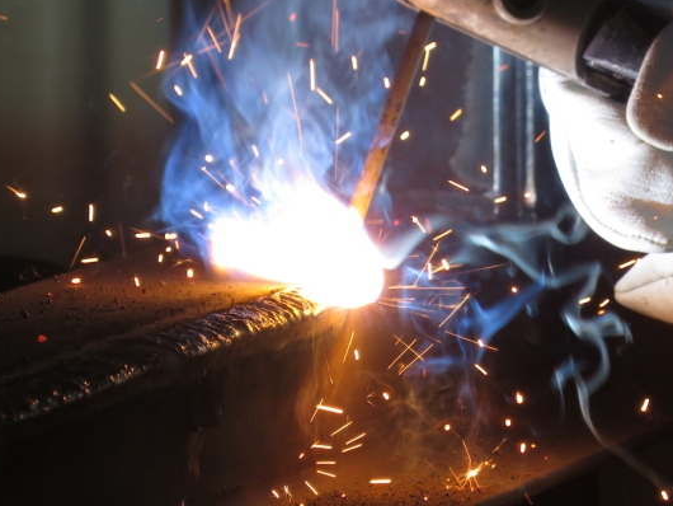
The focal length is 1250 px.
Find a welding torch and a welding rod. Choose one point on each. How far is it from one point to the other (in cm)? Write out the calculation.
Welding torch: at (544, 26), depth ~ 50.4 cm
Welding rod: at (393, 113), depth ~ 56.7 cm
Gap across the image ~ 7.1 cm
Depth gap = 56.7 - 50.4 = 6.3 cm
Straight-line distance = sqrt(gap across the image**2 + depth gap**2) = sqrt(7.1**2 + 6.3**2) = 9.5 cm
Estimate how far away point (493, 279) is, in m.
0.64
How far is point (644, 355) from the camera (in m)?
0.67
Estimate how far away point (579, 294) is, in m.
0.65
